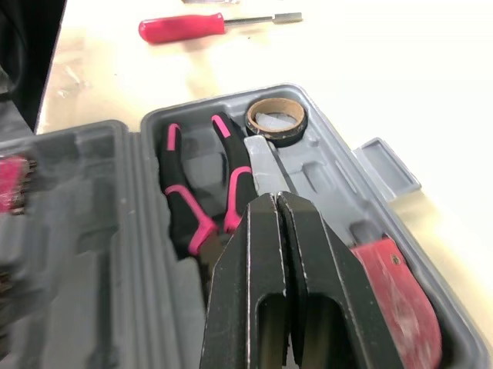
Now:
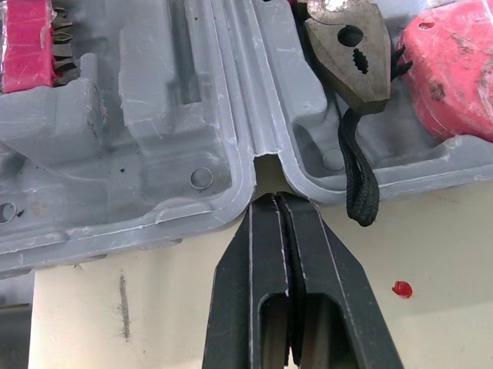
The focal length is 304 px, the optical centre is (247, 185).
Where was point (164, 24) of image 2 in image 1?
[92, 281]
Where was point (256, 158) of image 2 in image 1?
out of view
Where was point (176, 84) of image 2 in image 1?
[98, 345]
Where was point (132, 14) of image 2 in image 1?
[66, 272]
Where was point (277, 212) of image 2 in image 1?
on the gripper
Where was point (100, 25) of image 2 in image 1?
[37, 282]
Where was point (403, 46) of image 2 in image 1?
hidden
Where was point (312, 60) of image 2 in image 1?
hidden
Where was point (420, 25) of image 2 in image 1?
hidden
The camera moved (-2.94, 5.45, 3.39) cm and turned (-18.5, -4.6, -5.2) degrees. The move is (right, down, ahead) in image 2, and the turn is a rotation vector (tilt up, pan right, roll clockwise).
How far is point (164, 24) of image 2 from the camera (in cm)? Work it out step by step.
Match in image 1: (92, 281)
Lens distortion: small
With the camera's turn undone = (92, 281) rotated by (18.5, 4.6, 5.2) degrees = (124, 166)
Parallax in y = 166 - 24 = 142 px
Pixels from centre = 166 - 185 = -19 px
Depth = (focal length * move down - pixels from centre * move ahead) / parallax = (304 * 5.45 - (-19) * 3.39) / 142 = (1656.8 - (-64.41)) / 142 = 1721.21 / 142 = 12.1 cm
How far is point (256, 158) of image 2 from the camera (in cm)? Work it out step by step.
Match in image 1: out of view, so can't triangulate
Depth by eye ~ 10.2 cm
